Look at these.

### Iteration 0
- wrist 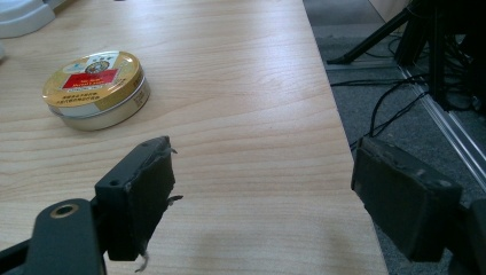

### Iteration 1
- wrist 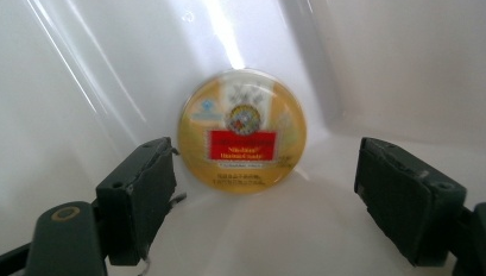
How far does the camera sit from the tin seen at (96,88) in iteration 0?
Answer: 0.168 meters, roughly.
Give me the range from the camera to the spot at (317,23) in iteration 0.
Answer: The camera is 1.476 meters from the spot at (317,23) in iteration 0.
